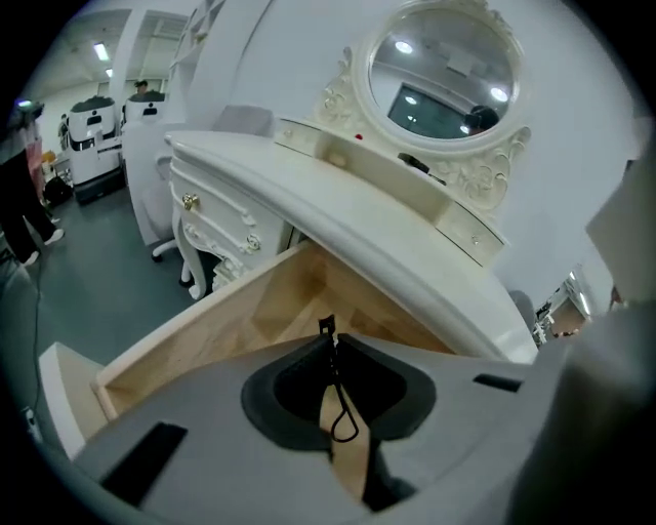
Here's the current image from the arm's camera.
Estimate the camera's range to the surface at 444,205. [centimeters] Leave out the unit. 30.7
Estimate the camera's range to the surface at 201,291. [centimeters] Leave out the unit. 63.0
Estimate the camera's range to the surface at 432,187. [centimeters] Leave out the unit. 29.2
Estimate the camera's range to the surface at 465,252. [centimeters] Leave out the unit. 29.7
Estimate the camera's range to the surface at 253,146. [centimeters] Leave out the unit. 27.1
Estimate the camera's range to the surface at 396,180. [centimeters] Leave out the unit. 37.0
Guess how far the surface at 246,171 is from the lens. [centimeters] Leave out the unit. 14.8
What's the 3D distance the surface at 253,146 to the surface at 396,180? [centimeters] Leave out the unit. 35.8
